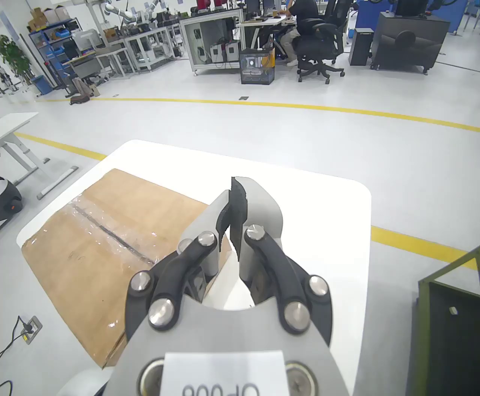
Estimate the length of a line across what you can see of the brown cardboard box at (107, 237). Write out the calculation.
Real size ≈ 25.4 cm
Opposite edges: (61, 317), (141, 179)
Apparent size = sqrt((141 - 61)^2 + (317 - 179)^2) = 160 px
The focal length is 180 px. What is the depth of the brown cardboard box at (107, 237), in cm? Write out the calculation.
Distance = focal length * real size / apparent size = 180 * 25.4 / 160 = 28.6 cm
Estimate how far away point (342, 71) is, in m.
2.420
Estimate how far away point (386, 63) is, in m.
2.363
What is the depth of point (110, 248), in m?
0.279
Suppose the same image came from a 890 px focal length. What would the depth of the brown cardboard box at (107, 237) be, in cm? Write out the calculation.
Distance = focal length * real size / apparent size = 890 * 25.4 / 160 = 141.3 cm
